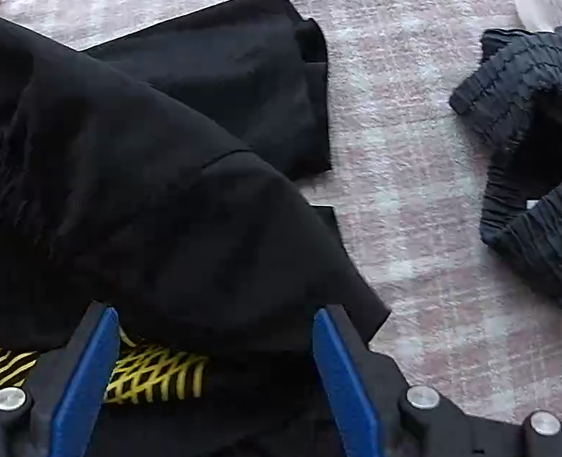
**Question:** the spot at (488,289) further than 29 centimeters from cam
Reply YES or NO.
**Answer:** NO.

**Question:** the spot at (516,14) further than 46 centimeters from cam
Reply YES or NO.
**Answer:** NO.

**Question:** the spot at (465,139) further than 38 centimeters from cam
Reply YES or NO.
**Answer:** NO.

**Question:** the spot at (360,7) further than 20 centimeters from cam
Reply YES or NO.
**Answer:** YES.

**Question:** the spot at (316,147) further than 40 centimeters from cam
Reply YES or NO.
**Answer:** NO.

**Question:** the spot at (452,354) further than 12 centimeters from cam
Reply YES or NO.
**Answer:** YES.

